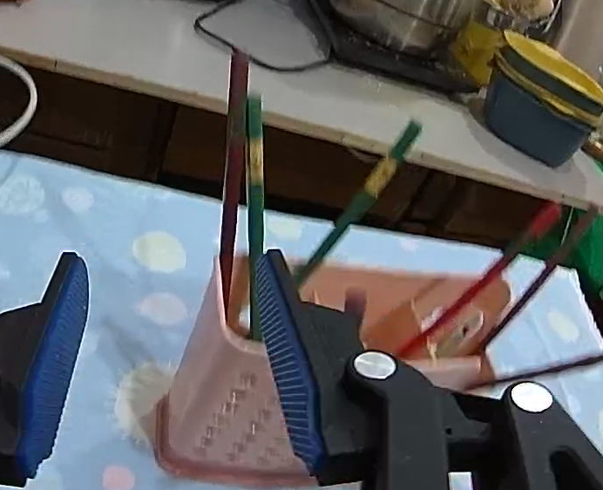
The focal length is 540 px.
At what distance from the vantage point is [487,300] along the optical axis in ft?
1.091

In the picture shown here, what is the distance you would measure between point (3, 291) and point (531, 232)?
34.7 cm

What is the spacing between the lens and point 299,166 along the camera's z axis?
796 mm

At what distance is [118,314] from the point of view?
0.377 metres

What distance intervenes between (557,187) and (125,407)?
722 mm

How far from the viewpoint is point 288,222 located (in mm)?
531

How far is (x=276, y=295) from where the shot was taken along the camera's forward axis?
0.111 metres

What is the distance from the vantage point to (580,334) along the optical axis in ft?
1.864

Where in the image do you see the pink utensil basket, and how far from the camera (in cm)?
[230, 407], 25.8 cm

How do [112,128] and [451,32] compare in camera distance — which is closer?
[112,128]

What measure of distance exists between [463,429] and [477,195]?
0.882 meters

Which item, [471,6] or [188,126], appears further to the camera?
[471,6]

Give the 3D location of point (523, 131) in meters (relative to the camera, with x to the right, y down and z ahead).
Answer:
(0.366, -0.161, 0.807)

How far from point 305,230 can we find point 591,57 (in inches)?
36.27

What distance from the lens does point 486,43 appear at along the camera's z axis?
0.947m

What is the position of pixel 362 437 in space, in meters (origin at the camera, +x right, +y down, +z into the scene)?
(0.010, 0.029, 0.078)

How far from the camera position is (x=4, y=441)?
0.065 m

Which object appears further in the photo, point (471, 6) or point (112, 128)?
point (471, 6)
